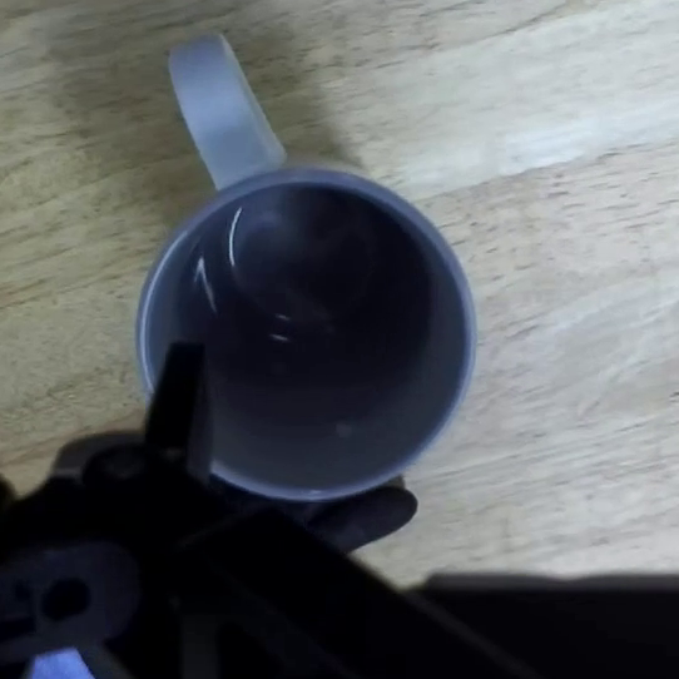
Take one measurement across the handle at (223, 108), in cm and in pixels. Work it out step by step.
Physical span ≈ 1.9 cm
Opposite edges: (187, 127), (252, 94)
Span in the image = √((252 − 187)² + (127 − 94)²) = 73 px
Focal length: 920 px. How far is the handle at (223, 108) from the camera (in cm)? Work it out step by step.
Distance from the camera = focal length × physical span ÷ span in the image = 920 × 1.9 ÷ 73 = 23.9 cm
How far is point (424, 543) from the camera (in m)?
0.380
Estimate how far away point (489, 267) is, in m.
0.353
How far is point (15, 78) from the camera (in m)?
0.339
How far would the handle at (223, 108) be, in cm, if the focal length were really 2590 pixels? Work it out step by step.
Distance from the camera = focal length × physical span ÷ span in the image = 2590 × 1.9 ÷ 73 = 67.4 cm
